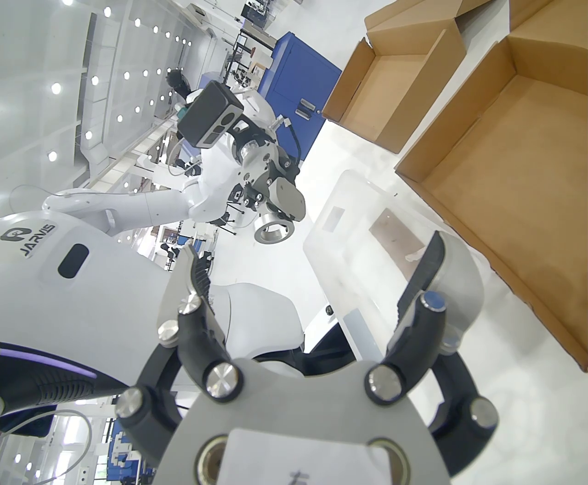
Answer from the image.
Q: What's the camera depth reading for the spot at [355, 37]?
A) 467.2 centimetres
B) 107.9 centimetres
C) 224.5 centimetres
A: C
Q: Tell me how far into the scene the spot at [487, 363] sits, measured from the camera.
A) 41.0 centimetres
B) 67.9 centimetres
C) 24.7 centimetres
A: C
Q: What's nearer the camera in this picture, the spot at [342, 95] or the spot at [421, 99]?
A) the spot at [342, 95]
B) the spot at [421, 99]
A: B
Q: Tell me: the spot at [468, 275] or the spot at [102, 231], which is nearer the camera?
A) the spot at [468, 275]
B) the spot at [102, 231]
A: A
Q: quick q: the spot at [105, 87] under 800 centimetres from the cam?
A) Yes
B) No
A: A
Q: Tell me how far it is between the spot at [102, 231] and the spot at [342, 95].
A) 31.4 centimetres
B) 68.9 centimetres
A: B
